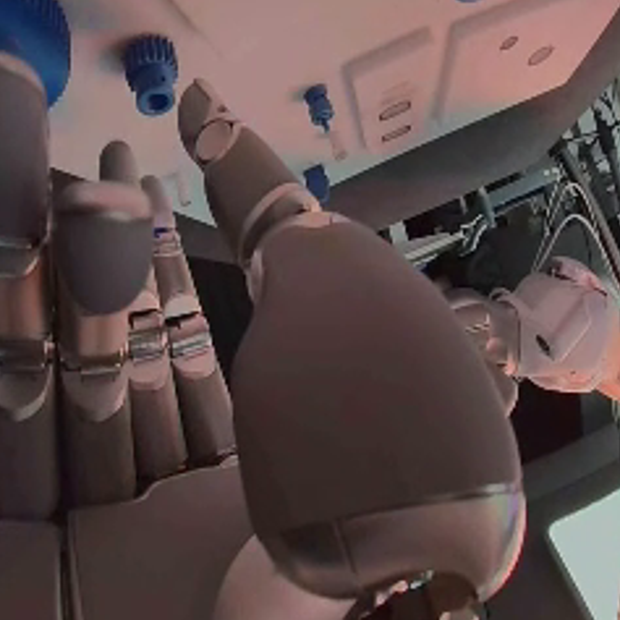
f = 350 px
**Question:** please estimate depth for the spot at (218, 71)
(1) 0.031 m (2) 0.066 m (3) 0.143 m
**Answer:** (3)

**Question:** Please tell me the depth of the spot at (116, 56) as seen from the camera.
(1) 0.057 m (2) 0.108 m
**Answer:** (2)

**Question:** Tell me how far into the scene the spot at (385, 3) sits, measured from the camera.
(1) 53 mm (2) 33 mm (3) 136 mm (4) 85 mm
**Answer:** (3)

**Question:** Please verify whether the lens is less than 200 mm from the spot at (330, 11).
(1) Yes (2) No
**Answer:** (1)

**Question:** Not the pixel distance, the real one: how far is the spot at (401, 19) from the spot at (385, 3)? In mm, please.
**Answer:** 18 mm

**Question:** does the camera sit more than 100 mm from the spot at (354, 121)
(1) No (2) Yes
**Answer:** (2)

